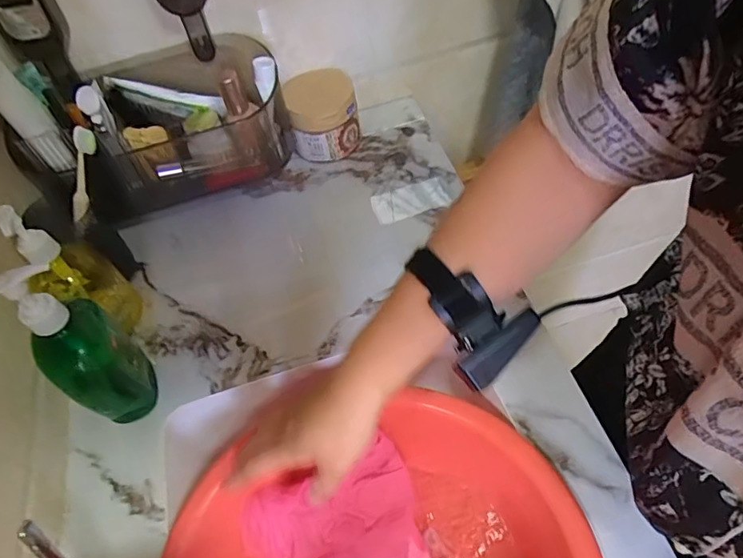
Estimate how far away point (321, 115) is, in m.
0.646
